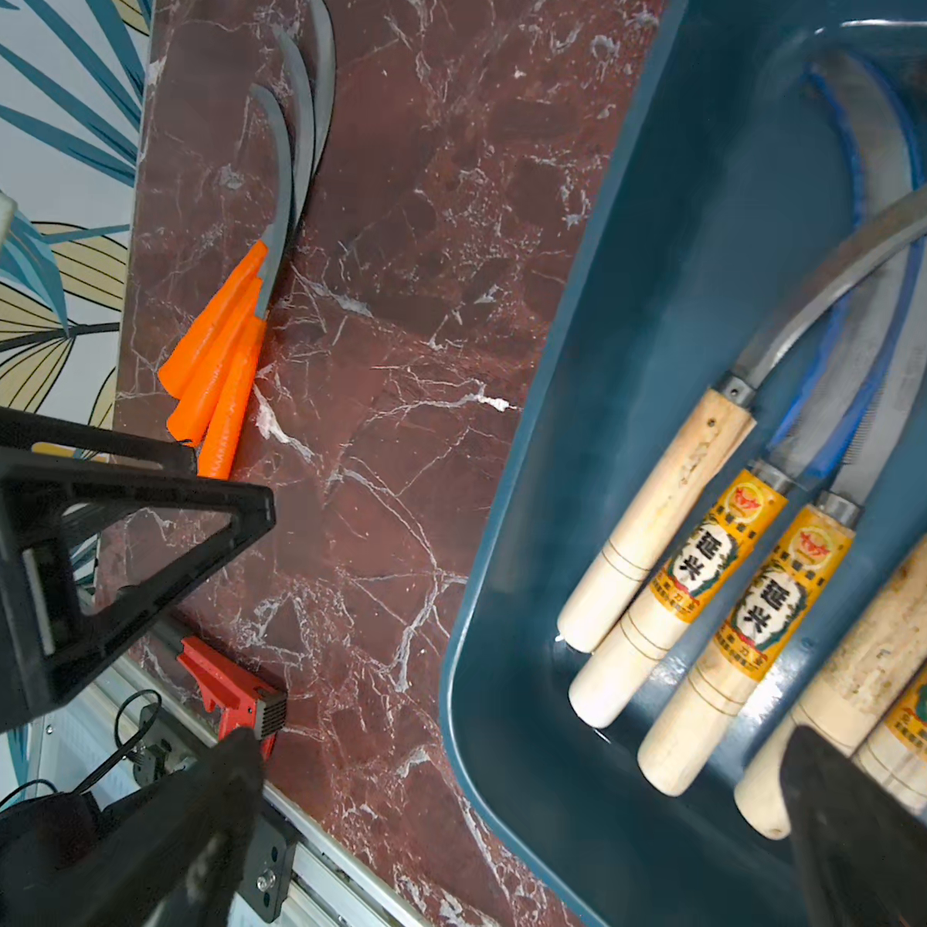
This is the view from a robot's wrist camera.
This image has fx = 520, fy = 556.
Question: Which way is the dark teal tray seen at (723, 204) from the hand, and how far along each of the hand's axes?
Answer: 8.8 cm to the right, then 7.8 cm up, then 18.8 cm forward

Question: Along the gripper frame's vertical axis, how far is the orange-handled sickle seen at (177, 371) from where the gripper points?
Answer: 4.0 cm down

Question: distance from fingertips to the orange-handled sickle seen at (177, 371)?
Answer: Approx. 43.1 cm

